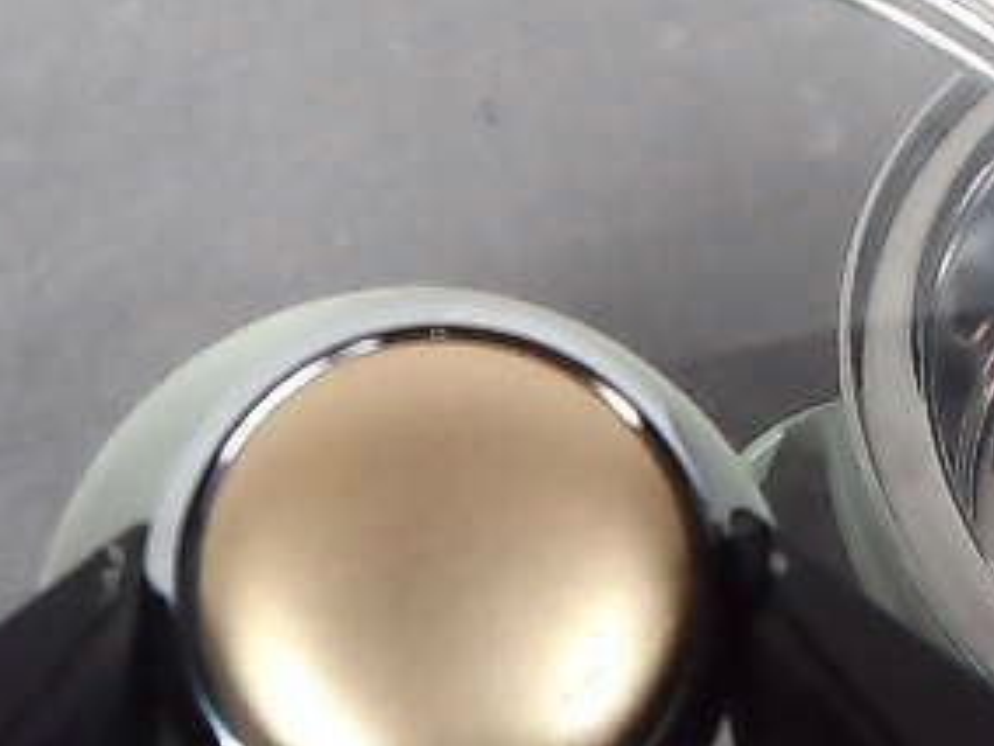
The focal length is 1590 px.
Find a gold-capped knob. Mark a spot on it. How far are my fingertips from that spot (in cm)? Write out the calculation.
Where the fingertips would meet: pixel (441, 568), depth ≈ 13.3 cm
Gold-capped knob: pixel (442, 593), depth ≈ 11.1 cm
Forward = object depth - fingertip depth = 11.1 - 13.3 = -2.2 cm
Right of the fingertips ≈ 0.0 cm
Down from the fingertips ≈ -0.3 cm
Straight-line distance = sqrt(forward^2 + right^2 + down^2) = sqrt((-2.2)^2 + 0.0^2 + (-0.3)^2) = 2.2 cm
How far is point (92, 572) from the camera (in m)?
0.12
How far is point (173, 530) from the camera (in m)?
0.12
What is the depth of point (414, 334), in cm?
12.0
